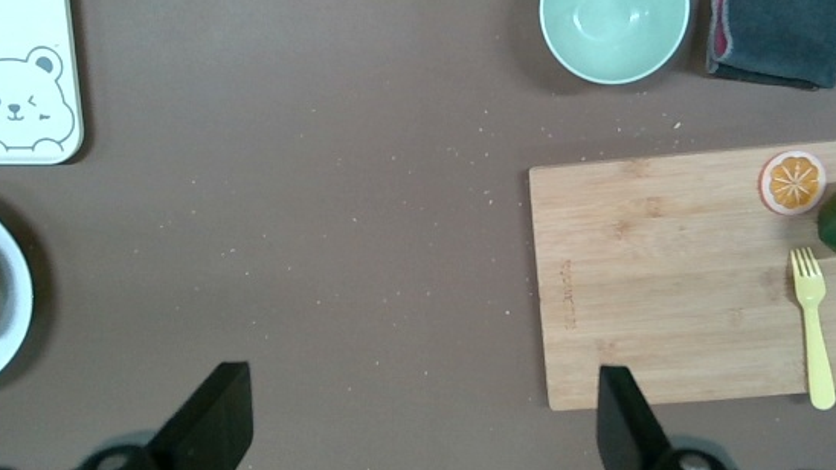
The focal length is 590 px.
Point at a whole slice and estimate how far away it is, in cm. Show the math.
Location: (792, 177)
Edges: (760, 183), (826, 183)
Size in the image = 826 - 760 = 66 px
Real size ≈ 5.8 cm
Depth = focal length * real size / size in the image = 590 * 5.8 / 66 = 51.8 cm
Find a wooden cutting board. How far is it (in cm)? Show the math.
Location: (664, 269)
Edges: (713, 152), (732, 397)
Size in the image = sqrt((732 - 713)^2 + (397 - 152)^2) = 246 px
Real size ≈ 23.6 cm
Depth = focal length * real size / size in the image = 590 * 23.6 / 246 = 56.6 cm
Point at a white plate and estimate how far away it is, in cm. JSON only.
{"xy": [29, 109], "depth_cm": 56.6}
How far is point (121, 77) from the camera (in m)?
0.561
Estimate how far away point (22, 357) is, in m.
0.610
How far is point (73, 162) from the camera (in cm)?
57.6
